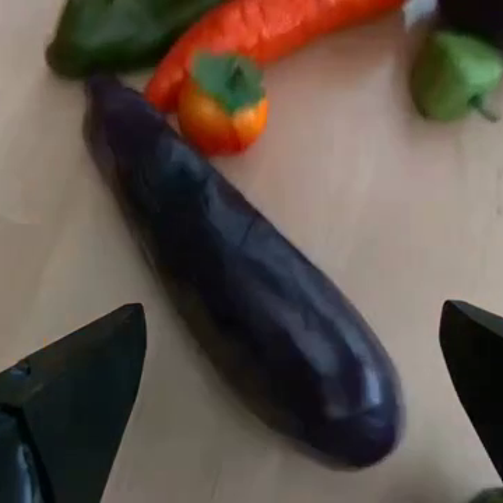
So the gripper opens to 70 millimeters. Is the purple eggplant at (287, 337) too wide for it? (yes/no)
No.

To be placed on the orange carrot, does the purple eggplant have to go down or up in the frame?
Up.

